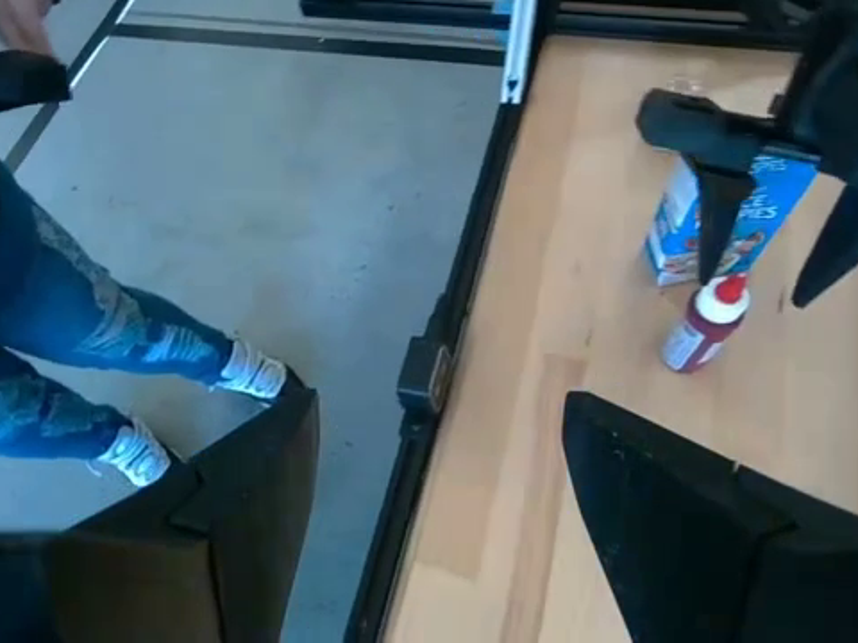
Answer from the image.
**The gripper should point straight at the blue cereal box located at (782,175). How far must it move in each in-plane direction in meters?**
Correction is 0.240 m to the right and 0.011 m up.

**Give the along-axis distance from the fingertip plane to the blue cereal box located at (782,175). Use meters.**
The blue cereal box located at (782,175) is 0.284 m ahead.

